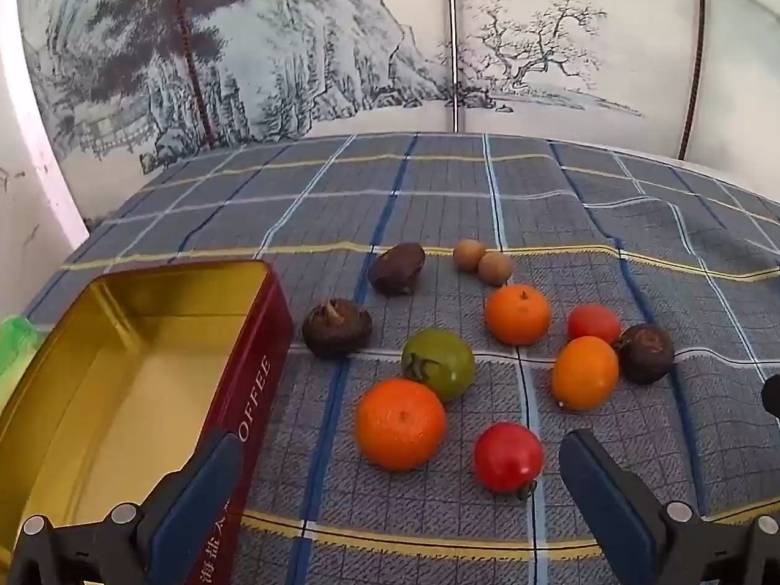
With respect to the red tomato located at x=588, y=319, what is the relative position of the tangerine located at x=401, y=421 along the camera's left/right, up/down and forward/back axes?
left 11cm, then down 4cm, then back 4cm
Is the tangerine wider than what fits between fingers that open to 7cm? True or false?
false
